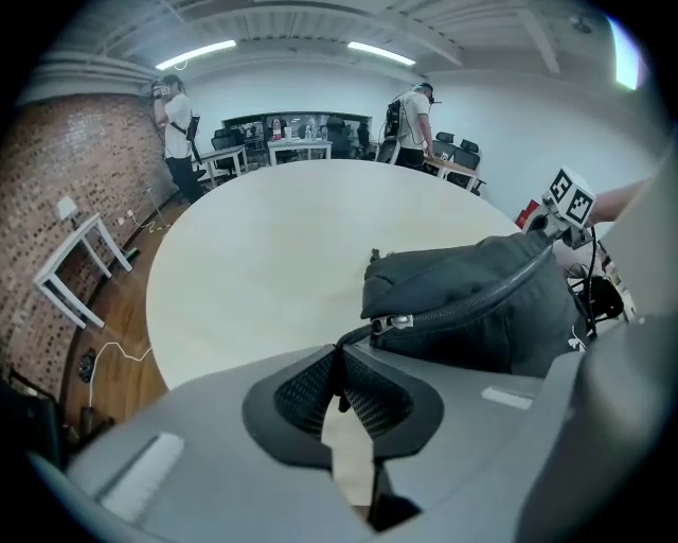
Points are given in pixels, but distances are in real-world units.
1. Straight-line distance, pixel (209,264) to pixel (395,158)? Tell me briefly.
The distance of pixel (209,264) from pixel (395,158) is about 195.8 cm.
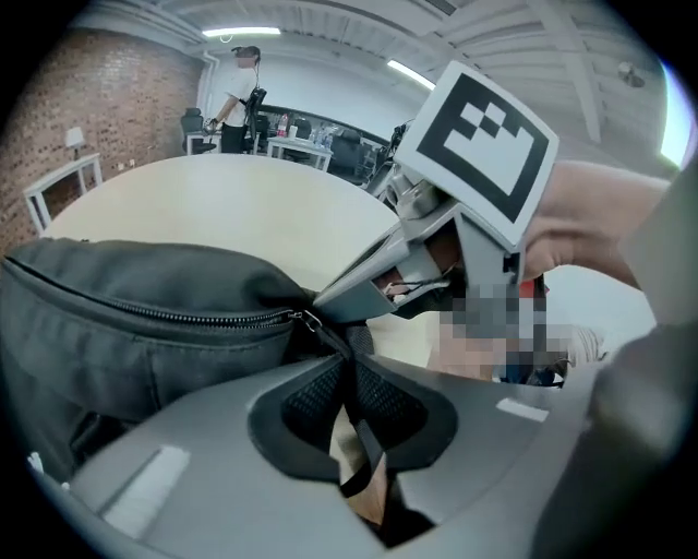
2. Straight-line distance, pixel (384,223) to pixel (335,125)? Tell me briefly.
The distance of pixel (384,223) from pixel (335,125) is about 416.3 cm.
